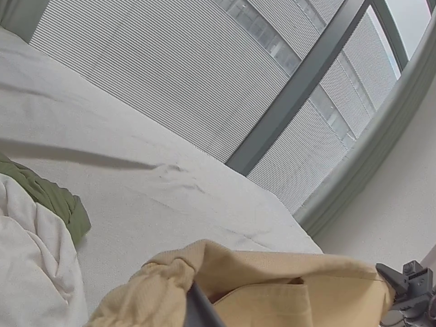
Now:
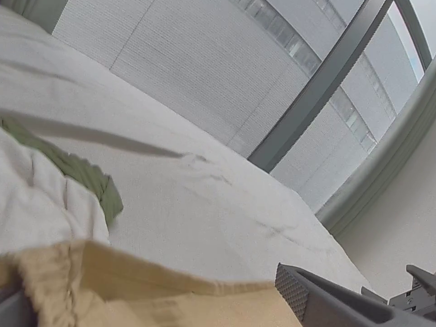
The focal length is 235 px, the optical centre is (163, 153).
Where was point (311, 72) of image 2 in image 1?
[291, 72]
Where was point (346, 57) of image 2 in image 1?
[321, 62]
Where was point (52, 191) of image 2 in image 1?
[24, 218]
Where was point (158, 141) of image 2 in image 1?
[130, 154]
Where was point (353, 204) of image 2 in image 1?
[331, 204]
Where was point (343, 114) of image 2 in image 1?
[324, 113]
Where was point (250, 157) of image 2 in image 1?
[228, 160]
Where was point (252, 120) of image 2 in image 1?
[229, 125]
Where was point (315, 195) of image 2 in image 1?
[295, 194]
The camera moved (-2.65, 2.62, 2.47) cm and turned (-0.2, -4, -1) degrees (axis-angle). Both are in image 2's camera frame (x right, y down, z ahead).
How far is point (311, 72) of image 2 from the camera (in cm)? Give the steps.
Match in image 1: (291, 72)
Lens distortion: too large to triangulate
Depth: about 124.6 cm
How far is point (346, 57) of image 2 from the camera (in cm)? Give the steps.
Match in image 1: (321, 62)
Lens distortion: too large to triangulate
Depth: about 109.6 cm
